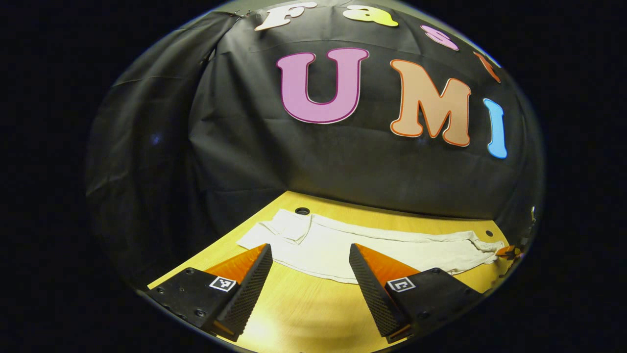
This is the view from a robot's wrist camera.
How far is pixel (250, 160) from me, looking through this camera in millimeters? Roughly is fine.
Answer: 600
I want to know how far pixel (404, 252) is from the camera. Give it in millimeters. Roughly is fine.
Answer: 345
What depth does the camera see pixel (278, 149) at in millimeters? Roughly is fine.
Answer: 572
Pixel (236, 194) is how far from the camera in millimeters? Roughly is fine.
Answer: 616
Quick one: depth of pixel (374, 218) in millimeters? Roughly is fine.
Answer: 513
How far is pixel (278, 149) to pixel (305, 298) in millimeters? Roughly is fine.
Answer: 543
I'm wondering how far pixel (278, 192) is from pixel (404, 252). Give it in millimeters. Roughly is fine.
Answer: 546
Pick the nearer of pixel (305, 298) and pixel (278, 192).
Answer: pixel (305, 298)
